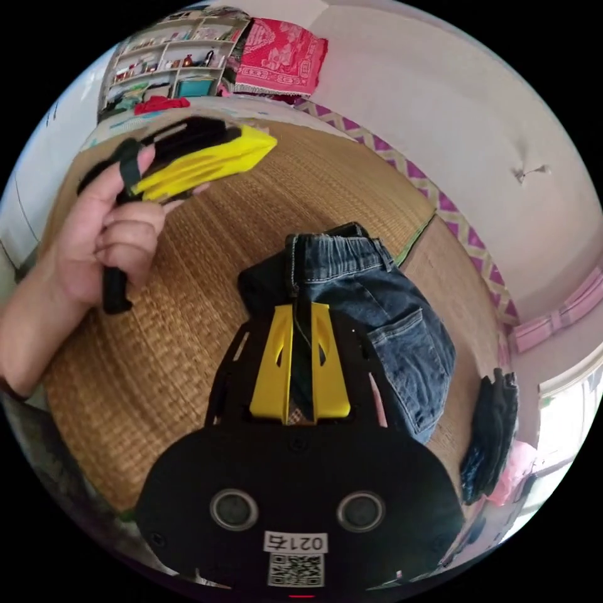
Please report the distance between the lens and pixel 444,424. Use cm. Answer in a sentence. Answer: Pixel 444,424 sits 44.0 cm from the camera.
